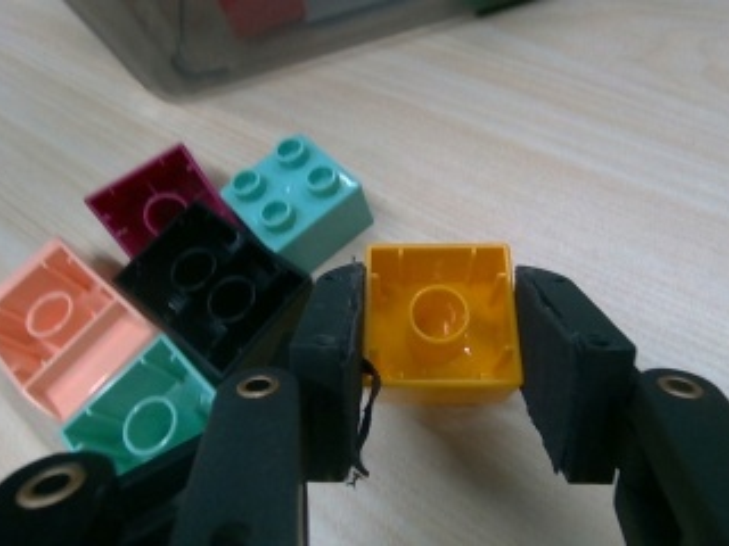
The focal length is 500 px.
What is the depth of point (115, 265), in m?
0.166
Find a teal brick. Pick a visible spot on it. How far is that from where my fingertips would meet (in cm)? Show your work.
Where the fingertips would meet: pixel (436, 301), depth ~ 11.2 cm
Teal brick: pixel (297, 199), depth ~ 14.2 cm
Forward = object depth - fingertip depth = 14.2 - 11.2 = 3.0 cm
Right of the fingertips ~ -3.7 cm
Down from the fingertips ~ -2.8 cm
Straight-line distance = sqrt(forward**2 + right**2 + down**2) = sqrt(3.0**2 + (-3.7)**2 + (-2.8)**2) = 5.5 cm
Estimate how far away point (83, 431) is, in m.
0.117
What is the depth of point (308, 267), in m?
0.147
